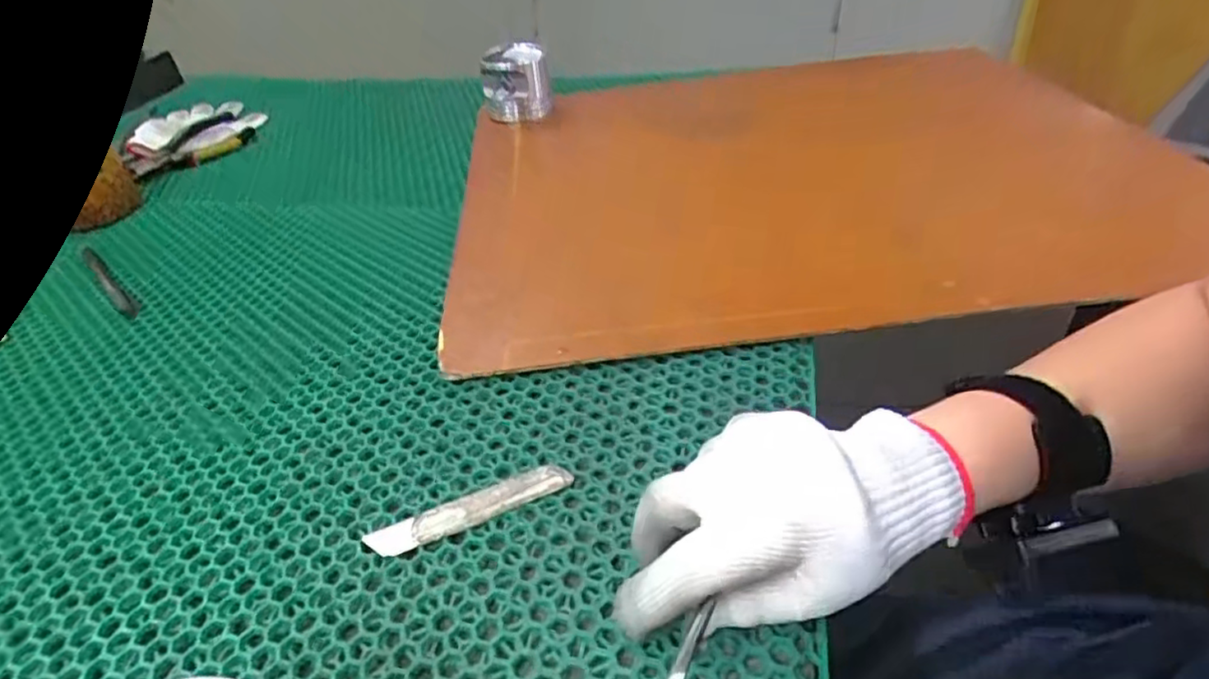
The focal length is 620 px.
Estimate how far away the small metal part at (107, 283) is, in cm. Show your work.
Edges: (82, 250), (136, 316)
Physical size ~ 7.2 cm
Apparent size = sqrt((136 - 82)**2 + (316 - 250)**2) = 85 px
Distance = focal length * physical size / apparent size = 620 * 7.2 / 85 = 52.5 cm
